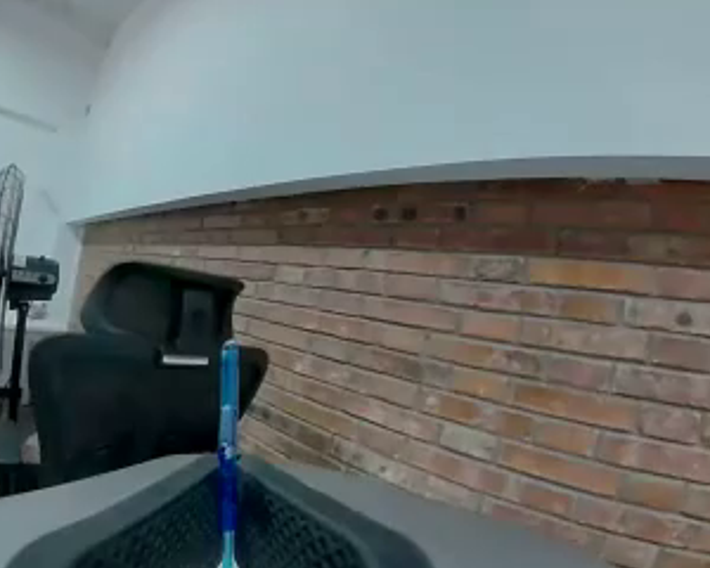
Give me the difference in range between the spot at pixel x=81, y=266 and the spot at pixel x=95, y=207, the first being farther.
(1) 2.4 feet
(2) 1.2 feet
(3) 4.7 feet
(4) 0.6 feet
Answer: 2
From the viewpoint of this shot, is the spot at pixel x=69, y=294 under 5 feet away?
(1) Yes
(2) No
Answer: 2
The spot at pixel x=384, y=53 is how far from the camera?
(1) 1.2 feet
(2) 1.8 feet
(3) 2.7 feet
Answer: 3
